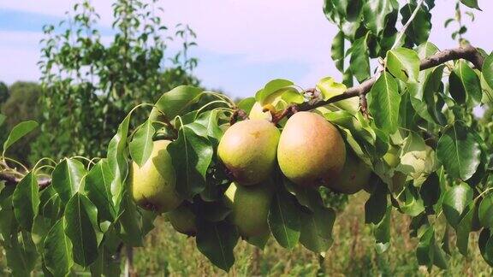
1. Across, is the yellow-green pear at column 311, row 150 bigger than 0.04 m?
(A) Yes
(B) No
A
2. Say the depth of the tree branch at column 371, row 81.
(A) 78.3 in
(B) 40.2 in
B
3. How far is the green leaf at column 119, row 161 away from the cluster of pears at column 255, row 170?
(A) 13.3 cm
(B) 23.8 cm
A
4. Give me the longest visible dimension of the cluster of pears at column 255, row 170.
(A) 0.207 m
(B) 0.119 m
A
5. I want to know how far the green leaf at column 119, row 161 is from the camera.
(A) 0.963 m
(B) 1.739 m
A
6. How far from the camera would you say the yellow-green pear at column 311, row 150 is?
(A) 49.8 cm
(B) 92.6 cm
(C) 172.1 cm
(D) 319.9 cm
B
